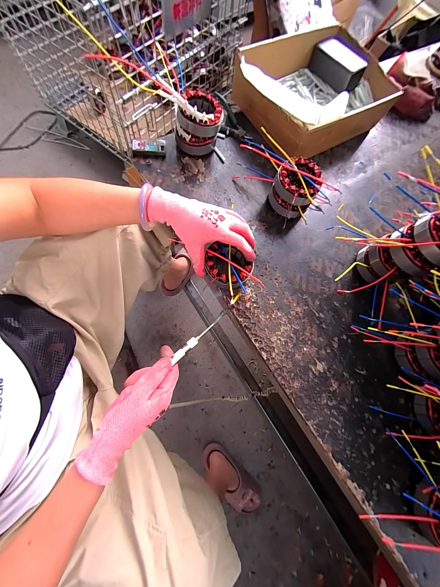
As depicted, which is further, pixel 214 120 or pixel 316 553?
pixel 316 553

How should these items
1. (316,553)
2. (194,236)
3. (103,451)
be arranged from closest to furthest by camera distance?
(103,451) < (194,236) < (316,553)

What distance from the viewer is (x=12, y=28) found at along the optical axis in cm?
81.4

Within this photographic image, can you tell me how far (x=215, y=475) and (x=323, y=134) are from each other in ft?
3.173

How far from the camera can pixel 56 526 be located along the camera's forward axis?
0.230 m

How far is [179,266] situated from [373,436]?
24.31 inches

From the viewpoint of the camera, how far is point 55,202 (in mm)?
308

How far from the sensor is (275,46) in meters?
0.487

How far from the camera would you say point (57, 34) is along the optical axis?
75.7 centimetres

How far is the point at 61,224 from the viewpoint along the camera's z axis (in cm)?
33.3

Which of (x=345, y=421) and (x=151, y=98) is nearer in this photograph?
(x=345, y=421)

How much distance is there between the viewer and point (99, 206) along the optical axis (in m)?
0.319

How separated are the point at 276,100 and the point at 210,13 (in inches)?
37.14

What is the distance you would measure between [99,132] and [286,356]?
47.59 inches

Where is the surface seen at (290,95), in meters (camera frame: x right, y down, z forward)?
(0.124, -0.350, 0.393)

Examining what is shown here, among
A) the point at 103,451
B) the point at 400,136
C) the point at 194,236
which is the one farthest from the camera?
the point at 400,136

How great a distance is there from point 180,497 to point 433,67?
1.347 m

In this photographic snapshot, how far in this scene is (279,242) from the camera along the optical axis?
455 millimetres

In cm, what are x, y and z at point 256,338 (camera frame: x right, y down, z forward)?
(6.3, 7.8, 38.9)

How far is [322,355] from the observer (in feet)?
1.303

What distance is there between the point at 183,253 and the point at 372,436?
66.5 cm

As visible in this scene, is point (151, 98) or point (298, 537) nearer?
point (298, 537)

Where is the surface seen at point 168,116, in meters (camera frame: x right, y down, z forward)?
(-0.237, -0.814, 1.019)
